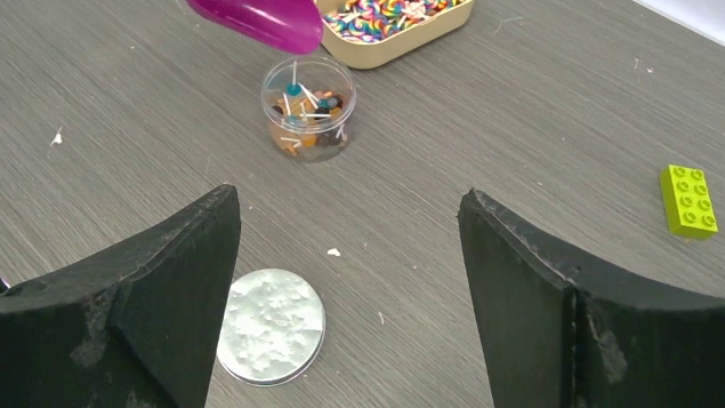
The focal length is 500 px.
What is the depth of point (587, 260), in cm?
9.0
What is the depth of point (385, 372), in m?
0.361
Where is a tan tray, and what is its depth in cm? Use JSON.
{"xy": [359, 54], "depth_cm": 50.4}
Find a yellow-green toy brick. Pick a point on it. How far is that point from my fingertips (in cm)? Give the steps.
Where the fingertips would meet: pixel (348, 199), depth ≈ 14.9 cm
Yellow-green toy brick: pixel (692, 222), depth ≈ 42.5 cm
Forward = object depth − fingertip depth = 42.5 − 14.9 = 27.6 cm
Right of the fingertips ≈ 29.4 cm
Down from the fingertips ≈ 5.4 cm
Distance = √(forward² + right² + down²) = √(27.6² + 29.4² + 5.4²) = 40.7 cm
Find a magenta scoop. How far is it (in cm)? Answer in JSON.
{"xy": [274, 16], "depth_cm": 38.6}
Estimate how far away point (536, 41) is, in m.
0.574
